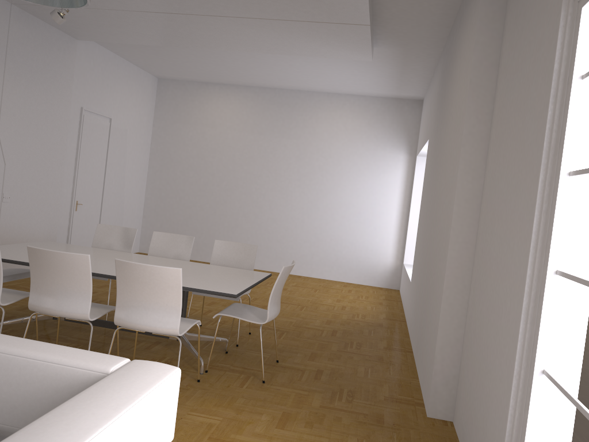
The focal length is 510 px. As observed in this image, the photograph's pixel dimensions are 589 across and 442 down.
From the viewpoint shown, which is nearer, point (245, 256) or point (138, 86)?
point (245, 256)

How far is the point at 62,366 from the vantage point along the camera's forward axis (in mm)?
1678

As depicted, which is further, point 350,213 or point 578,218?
point 350,213

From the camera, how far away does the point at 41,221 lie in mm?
6939

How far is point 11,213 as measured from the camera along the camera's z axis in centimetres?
636

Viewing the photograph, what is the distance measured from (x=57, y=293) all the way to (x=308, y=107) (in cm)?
689

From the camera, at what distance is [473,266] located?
3.62 m

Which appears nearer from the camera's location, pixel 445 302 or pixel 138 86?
pixel 445 302

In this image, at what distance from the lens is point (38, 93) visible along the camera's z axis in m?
6.59

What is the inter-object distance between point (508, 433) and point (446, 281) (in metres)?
1.54

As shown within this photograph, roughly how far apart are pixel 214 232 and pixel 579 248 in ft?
27.9

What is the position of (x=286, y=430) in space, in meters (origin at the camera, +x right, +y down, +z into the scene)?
(-0.05, 1.40, 3.24)

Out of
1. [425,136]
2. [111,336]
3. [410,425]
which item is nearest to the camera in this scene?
[410,425]

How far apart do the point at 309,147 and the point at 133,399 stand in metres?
8.43

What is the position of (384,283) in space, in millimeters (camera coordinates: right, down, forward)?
(1668, 1354, 9447)

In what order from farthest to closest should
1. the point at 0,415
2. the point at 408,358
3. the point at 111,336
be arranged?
the point at 408,358 > the point at 111,336 > the point at 0,415

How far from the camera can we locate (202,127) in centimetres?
1002

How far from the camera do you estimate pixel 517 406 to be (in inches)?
86.4

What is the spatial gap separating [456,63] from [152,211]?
7.18 metres

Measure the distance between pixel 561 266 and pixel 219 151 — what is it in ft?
27.6

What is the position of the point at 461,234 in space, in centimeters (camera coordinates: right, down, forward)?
(120, 17, 367)

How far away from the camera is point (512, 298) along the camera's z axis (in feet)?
8.32

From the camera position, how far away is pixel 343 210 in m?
9.57
